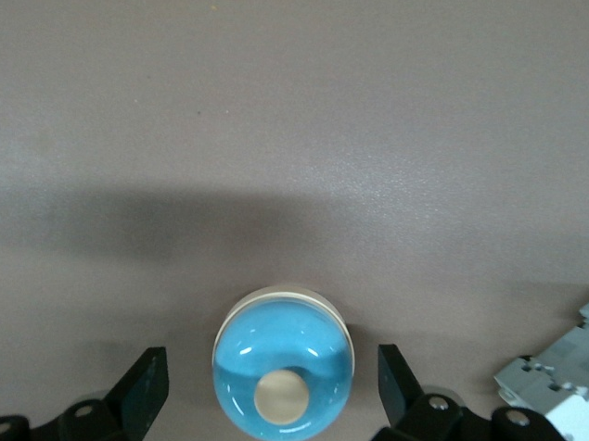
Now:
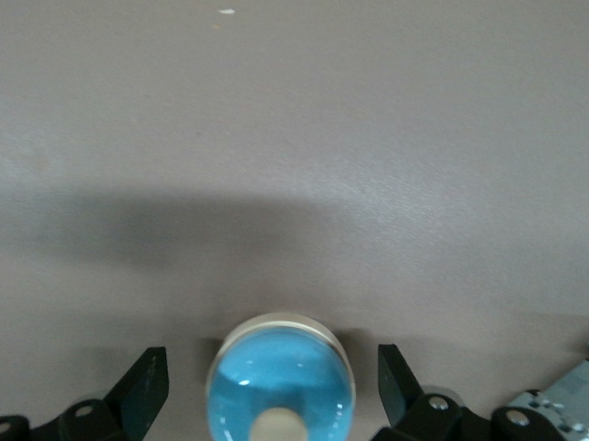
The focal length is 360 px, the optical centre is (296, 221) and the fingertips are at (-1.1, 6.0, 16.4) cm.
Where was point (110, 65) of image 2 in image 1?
[111, 46]
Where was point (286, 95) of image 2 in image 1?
[284, 76]
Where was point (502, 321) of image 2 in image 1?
[495, 289]
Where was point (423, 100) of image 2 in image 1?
[422, 92]
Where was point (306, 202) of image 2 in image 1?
[306, 196]
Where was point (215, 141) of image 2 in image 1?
[215, 119]
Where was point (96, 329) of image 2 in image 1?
[99, 323]
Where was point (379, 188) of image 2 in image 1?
[379, 182]
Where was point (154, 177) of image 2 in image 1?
[156, 157]
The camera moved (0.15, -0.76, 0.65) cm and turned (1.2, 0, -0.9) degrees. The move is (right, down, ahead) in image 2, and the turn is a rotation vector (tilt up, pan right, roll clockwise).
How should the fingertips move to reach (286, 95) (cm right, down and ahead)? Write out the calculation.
Same point in image 1: (284, 76)
Lens distortion: small, but the point shifts too little to triangulate reliably
Depth by eye ≈ 16.0 cm
Right of the camera = (x - centre x) × depth / focal length = (286 - 296) × 16.0 / 360 = -0.4 cm
Down from the camera = (y - centre y) × depth / focal length = (95 - 221) × 16.0 / 360 = -5.6 cm
From the fingertips = (right, down, depth) - fingertips = (-0.4, -5.6, 16.0) - (-1.1, 6.0, 16.4) = (0.7, -11.6, -0.4) cm
Would closing now pinch that exact spot? no
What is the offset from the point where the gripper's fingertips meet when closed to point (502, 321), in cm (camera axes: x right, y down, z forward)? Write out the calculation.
Same point in image 1: (495, 289)
Lens distortion: small
Corrected for the turn = (495, 289) rotated by (-1.2, 0, 0.9) degrees = (495, 300)
Shift in y = 300 - 321 = -21 px
Pixels from centre = 300 - 221 = 79 px
Depth = (focal length × move down - pixels from centre × move ahead) / shift = (360 × (-0.76) - 79 × 0.65) / (-21) = (-273.6 - 51.35) / (-21) = -324.95 / (-21) = 15.5 cm
Right of the camera = (x - centre x) × depth / focal length = (502 - 296) × 15.5 / 360 = 8.9 cm
Down from the camera = (y - centre y) × depth / focal length = (321 - 221) × 15.5 / 360 = 4.3 cm
From the fingertips = (right, down, depth) - fingertips = (8.9, 4.3, 15.5) - (-1.1, 6.0, 16.4) = (10.0, -1.7, -0.9) cm
Would closing now pinch that exact spot? no
